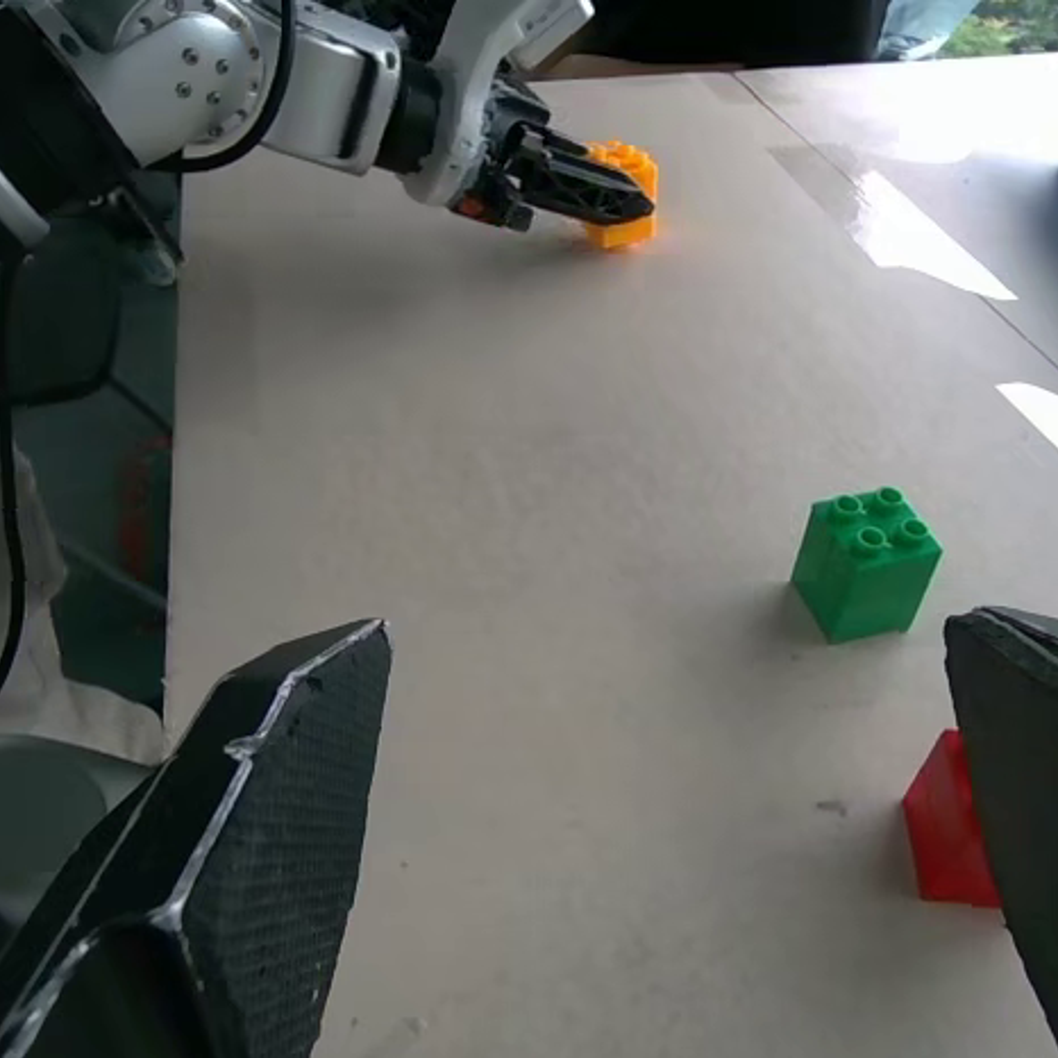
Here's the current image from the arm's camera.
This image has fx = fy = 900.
Query: How wide is the green cube where the fingers would close on it?
a: 0.5in b: 2.0in c: 0.3in d: 1.0in
Result: b
